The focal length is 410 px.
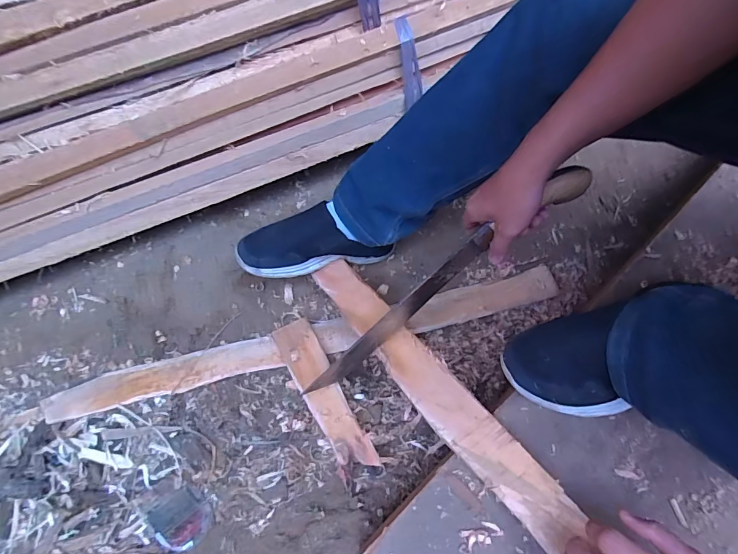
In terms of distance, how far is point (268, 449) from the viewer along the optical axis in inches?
24.86

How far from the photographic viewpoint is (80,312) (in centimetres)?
64.9

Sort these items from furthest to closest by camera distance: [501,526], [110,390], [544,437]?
[110,390], [544,437], [501,526]

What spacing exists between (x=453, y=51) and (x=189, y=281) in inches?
21.60

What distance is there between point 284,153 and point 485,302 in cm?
41.9

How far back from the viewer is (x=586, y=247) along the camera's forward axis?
2.510 ft

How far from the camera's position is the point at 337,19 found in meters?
0.547

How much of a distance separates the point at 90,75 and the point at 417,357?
528 mm

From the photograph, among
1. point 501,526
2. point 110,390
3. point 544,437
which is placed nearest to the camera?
point 501,526

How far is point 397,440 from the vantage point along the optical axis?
625 mm

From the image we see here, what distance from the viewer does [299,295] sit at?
2.324 ft

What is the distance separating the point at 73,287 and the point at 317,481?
0.491 meters

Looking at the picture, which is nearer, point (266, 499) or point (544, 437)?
point (544, 437)

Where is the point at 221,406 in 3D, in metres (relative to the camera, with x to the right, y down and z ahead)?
(-0.246, 0.217, 0.678)

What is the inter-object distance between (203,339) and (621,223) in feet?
2.589

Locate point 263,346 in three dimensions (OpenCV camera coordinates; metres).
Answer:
(-0.176, 0.115, 0.674)

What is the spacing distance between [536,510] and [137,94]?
0.667m

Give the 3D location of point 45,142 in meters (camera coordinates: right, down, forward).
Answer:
(-0.414, -0.172, 0.520)

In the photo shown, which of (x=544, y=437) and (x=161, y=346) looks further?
(x=161, y=346)

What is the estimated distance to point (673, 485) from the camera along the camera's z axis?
436mm

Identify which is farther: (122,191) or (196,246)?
(196,246)

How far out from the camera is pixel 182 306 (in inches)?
26.53

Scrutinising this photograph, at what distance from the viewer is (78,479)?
22.70 inches
